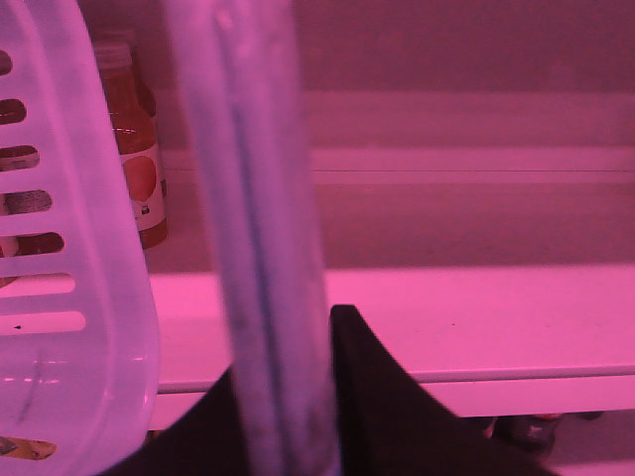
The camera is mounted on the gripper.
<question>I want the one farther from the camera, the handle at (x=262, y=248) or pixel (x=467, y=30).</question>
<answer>pixel (x=467, y=30)</answer>
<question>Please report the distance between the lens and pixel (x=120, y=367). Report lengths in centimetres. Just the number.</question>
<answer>18.9</answer>
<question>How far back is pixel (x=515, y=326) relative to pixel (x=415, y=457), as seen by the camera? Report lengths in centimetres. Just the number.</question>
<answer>35.0</answer>
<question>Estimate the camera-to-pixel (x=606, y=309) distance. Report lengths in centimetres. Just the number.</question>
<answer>43.2</answer>
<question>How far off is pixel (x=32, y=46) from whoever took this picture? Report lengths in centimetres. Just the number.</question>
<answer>14.6</answer>
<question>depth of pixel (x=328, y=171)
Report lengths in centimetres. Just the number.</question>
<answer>64.8</answer>
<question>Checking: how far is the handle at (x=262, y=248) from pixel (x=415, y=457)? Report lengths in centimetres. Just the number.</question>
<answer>3.2</answer>
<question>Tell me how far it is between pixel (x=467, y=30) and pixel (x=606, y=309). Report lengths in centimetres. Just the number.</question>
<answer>34.2</answer>
